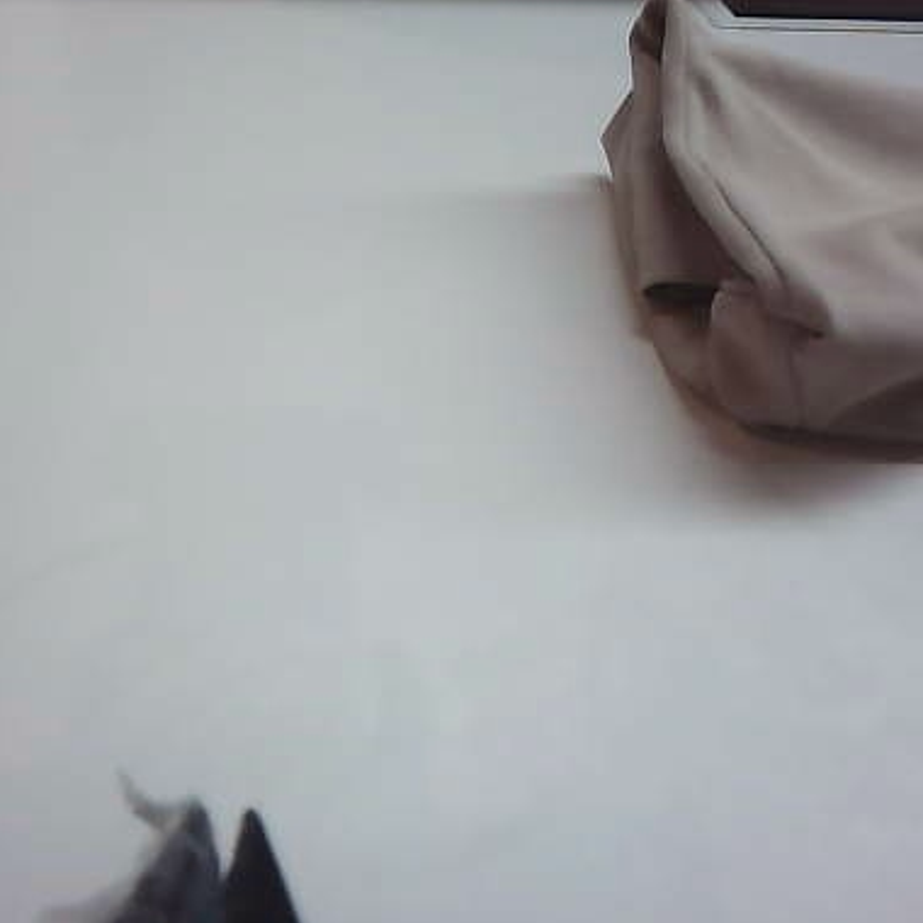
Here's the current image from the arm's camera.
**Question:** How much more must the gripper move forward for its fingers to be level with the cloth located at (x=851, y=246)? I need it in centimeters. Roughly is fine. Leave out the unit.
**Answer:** 26

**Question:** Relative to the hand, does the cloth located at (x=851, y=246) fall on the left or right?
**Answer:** right

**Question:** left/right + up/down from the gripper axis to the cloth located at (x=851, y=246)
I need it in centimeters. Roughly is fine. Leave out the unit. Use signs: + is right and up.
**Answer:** [17, -4]

